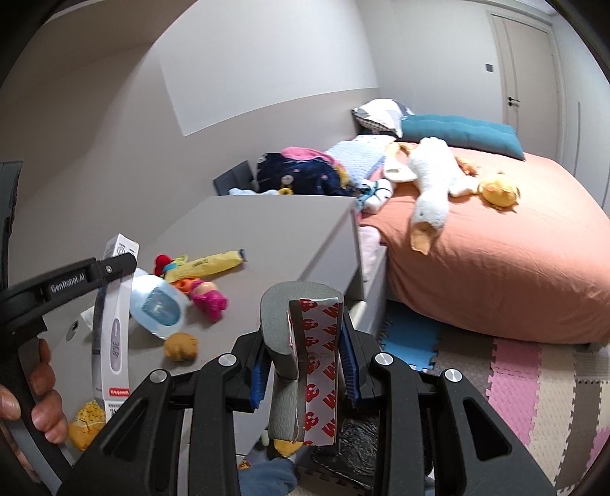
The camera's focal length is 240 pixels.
The z-distance from the camera to the crumpled black bag at [351, 439] is 64.7 centimeters.
As for the orange cover at [496, 252] and the spot at [469, 213], the farther away is the spot at [469, 213].
In the comparison between the plush goose at [435, 179] and the spot at [352, 100], the closer to the camera is the plush goose at [435, 179].
